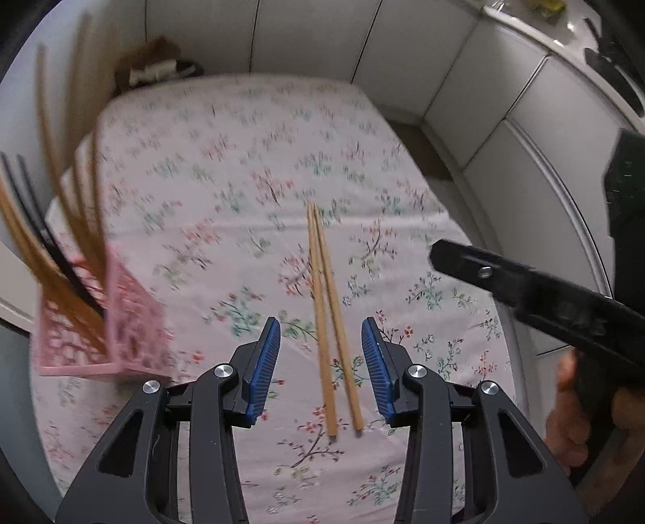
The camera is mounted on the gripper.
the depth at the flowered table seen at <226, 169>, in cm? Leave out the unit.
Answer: 27.7
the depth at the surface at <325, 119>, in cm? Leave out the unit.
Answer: 36.9
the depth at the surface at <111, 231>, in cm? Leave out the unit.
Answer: 20.6
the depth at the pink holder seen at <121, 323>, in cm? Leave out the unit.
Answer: 10.1
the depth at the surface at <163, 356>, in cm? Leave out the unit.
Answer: 15.7
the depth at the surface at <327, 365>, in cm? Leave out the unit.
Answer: 20.7
